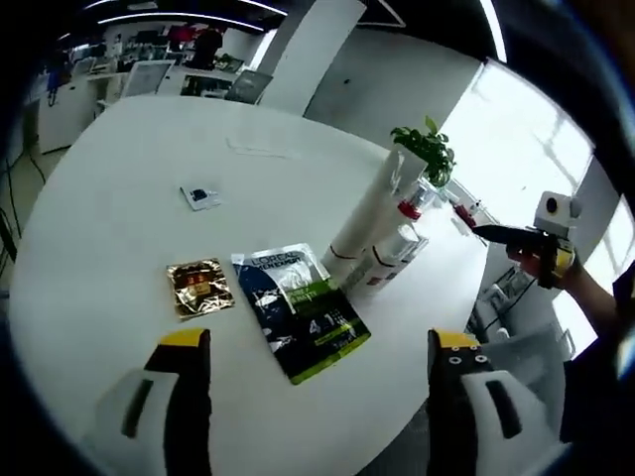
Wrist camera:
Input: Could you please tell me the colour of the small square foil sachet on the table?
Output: Shiny gold
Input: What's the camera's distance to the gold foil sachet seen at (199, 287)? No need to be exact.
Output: Around 19 cm.
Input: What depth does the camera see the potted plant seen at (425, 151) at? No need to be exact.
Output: Around 87 cm.
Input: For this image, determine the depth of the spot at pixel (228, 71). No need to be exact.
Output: Around 241 cm.
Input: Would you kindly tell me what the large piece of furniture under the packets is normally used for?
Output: It is a table, normally used for working at or putting things on.
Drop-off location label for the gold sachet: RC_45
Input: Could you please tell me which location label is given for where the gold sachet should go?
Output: The gold sachet should go to the location labelled RC_45.
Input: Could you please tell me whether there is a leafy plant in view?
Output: Yes, there is a leafy plant in view.
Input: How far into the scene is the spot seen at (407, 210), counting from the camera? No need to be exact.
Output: Around 24 cm.
